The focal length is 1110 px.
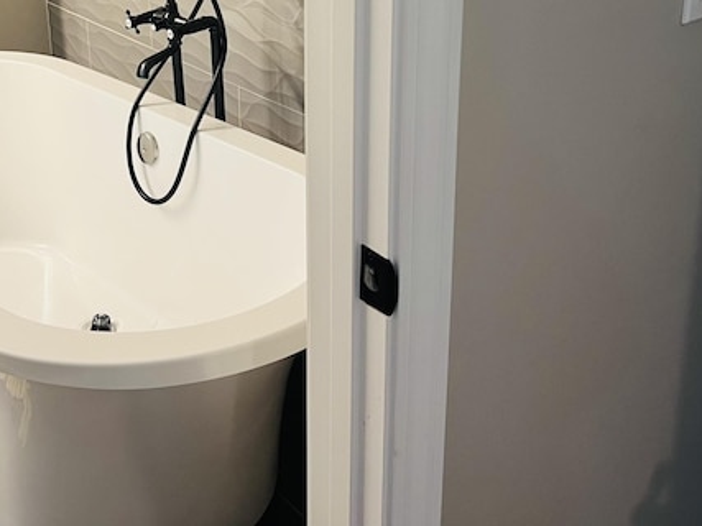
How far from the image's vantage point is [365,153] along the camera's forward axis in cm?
94

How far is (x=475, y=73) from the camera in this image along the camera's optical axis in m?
0.97

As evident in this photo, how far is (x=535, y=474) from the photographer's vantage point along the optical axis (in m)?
1.28

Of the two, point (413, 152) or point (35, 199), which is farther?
point (35, 199)

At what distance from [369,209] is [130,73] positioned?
2327mm

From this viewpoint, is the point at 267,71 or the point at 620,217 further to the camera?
the point at 267,71

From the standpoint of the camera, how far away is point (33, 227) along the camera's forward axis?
3.00 m

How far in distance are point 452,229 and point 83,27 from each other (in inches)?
103

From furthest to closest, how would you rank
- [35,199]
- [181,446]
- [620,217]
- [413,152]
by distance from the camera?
[35,199], [181,446], [620,217], [413,152]

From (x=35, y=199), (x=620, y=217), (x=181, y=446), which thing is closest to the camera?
(x=620, y=217)

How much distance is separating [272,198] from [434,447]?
49.0 inches

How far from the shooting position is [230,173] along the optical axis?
2374 millimetres

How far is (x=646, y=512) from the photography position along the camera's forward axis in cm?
153

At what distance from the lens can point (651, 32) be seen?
3.76 ft

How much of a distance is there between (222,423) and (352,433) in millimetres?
778

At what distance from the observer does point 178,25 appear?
2421 mm

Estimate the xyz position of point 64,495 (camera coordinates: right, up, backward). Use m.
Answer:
(-0.47, -0.38, -1.83)

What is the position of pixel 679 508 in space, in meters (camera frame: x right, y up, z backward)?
(0.47, -0.35, -1.59)

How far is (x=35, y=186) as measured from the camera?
2982 millimetres

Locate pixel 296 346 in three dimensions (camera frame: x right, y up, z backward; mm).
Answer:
(-80, -123, -1643)

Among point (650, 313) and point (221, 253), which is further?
point (221, 253)

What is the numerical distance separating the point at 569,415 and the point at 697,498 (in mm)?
461

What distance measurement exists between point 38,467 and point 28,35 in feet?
7.06
